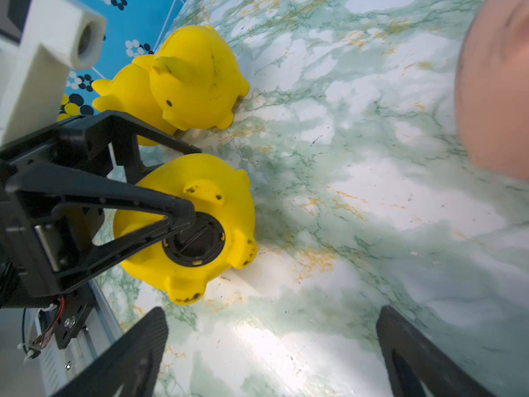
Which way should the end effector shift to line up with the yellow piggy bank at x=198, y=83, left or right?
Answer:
left
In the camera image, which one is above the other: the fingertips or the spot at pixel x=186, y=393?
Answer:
the fingertips
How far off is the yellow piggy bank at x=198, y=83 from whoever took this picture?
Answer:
25.4 cm
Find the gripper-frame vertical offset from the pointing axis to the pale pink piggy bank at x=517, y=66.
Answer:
8.9 cm up
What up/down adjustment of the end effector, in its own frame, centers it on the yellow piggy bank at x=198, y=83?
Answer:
7.5 cm up
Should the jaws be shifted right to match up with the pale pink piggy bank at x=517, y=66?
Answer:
yes
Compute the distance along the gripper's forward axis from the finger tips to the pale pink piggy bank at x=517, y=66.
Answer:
4.1 cm
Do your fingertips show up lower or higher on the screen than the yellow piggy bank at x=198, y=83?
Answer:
lower
